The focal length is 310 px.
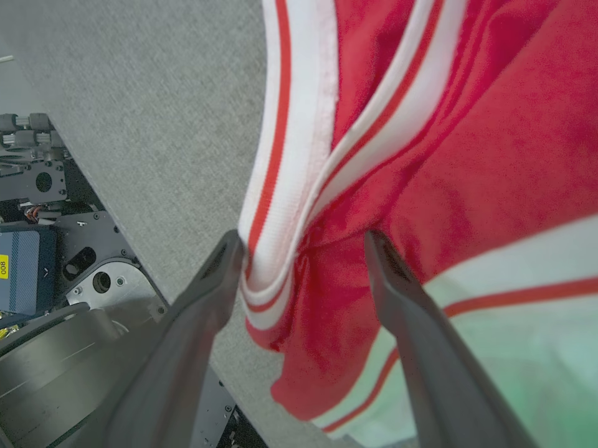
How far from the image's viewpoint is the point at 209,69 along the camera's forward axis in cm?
11.7

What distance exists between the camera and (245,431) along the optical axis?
37.0 cm

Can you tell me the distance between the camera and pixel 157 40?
0.123m

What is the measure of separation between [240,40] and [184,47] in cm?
2.5

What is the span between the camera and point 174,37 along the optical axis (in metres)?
0.121

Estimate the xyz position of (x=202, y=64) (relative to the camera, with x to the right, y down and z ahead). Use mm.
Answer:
(-38, -63, 117)

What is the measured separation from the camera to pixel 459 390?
0.196ft

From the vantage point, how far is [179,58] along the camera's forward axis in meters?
0.121

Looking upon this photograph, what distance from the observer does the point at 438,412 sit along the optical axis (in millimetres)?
60

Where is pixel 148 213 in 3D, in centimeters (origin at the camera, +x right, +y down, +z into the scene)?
(-6.7, -0.5, 13.6)

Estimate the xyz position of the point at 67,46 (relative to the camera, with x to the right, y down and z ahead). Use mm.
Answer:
(-109, -84, 138)

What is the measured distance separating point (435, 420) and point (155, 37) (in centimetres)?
15.9

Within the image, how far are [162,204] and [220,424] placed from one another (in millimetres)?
366

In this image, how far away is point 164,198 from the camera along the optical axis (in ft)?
0.434

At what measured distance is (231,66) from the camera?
11.4 cm

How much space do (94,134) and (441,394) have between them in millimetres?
166
